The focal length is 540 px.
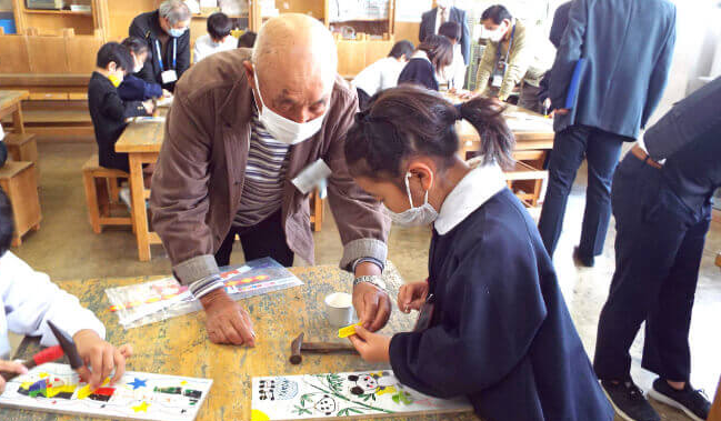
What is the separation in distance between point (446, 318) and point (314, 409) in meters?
0.27

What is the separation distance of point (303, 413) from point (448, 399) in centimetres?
26

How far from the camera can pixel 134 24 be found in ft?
13.3

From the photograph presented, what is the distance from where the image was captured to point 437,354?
0.87 metres

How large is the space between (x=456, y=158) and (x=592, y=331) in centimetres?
185

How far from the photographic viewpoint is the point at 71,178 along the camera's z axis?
14.9ft

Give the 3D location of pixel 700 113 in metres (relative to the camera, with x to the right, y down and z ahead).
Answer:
(0.97, -0.27, 1.55)

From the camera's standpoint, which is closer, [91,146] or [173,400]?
[173,400]

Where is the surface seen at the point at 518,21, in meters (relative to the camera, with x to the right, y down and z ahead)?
(1.19, -1.42, 4.09)

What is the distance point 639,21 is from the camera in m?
2.70

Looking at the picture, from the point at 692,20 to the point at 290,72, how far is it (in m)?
4.75

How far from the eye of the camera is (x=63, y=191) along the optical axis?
4192 mm

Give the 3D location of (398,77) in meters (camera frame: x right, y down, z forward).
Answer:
(0.28, -0.99, 4.00)

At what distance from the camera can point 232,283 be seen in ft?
4.44

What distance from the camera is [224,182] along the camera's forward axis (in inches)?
55.9

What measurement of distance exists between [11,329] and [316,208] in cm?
243

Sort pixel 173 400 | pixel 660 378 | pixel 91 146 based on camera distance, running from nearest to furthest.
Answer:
pixel 173 400
pixel 660 378
pixel 91 146

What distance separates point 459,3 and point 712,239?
3814 mm

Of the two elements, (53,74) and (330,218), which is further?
(53,74)

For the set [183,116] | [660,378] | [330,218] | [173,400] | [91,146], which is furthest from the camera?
[91,146]

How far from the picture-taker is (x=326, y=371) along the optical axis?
102 centimetres

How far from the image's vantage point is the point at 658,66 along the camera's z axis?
2.88 meters

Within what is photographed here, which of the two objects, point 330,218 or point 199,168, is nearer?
point 199,168
